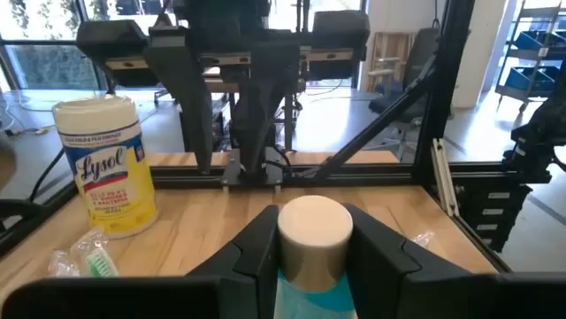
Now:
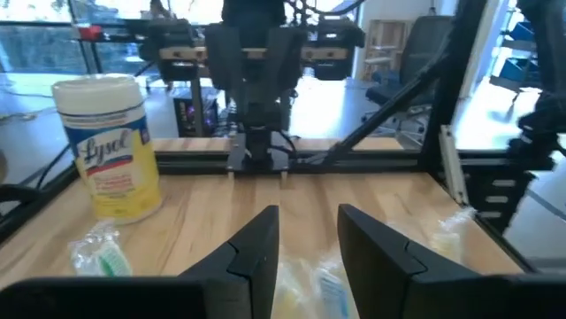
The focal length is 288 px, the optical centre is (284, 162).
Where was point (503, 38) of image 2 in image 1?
[509, 48]
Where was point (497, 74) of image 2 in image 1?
[503, 84]
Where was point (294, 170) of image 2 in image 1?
[288, 184]
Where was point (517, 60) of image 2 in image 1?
[523, 69]
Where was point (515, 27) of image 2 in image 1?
[518, 36]
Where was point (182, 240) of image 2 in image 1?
[174, 254]
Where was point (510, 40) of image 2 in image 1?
[515, 49]
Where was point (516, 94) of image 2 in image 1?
[523, 103]
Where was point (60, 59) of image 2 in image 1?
[74, 75]
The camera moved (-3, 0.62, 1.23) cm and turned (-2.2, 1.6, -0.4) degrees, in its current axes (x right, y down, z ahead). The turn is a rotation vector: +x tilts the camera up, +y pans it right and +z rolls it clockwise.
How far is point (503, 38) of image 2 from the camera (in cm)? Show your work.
Match in image 1: (509, 48)
Lens distortion: small
Without the rotation = (509, 48) rotated by (2.2, -1.6, 0.4) degrees = (501, 39)
Parallax in x = 501 - 503 = -2 px, too small to triangulate
Depth by eye ≈ 374.4 cm
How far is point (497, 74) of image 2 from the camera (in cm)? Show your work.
Match in image 1: (503, 84)
Lens distortion: small
Without the rotation = (503, 84) rotated by (2.2, -1.6, 0.4) degrees = (493, 75)
Parallax in x = 493 - 497 = -4 px, too small to triangulate
Depth by eye ≈ 381.8 cm
